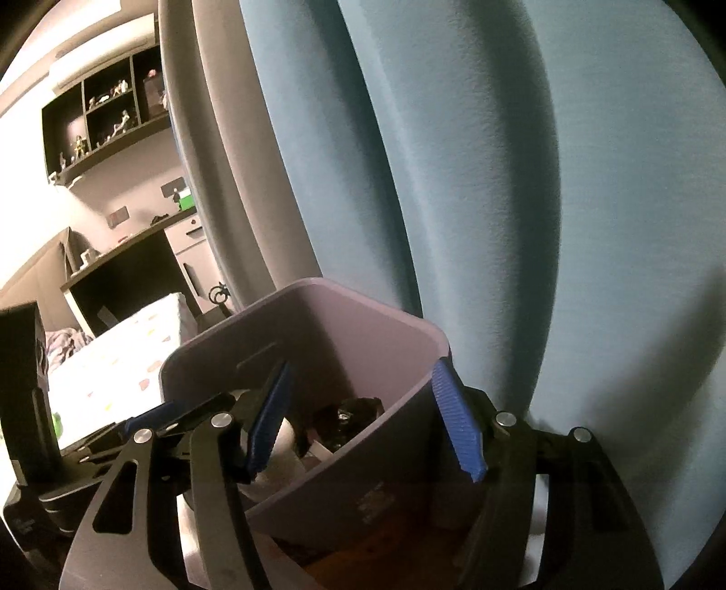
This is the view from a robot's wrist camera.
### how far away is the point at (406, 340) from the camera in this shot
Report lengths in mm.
244 mm from the camera.

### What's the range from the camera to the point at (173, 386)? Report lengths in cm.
24.2 cm from the camera.

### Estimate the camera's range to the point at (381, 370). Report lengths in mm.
It's 312 mm away.

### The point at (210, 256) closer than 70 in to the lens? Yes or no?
yes

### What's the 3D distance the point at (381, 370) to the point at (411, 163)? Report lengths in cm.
My estimate is 23.0 cm.

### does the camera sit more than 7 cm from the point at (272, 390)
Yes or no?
yes

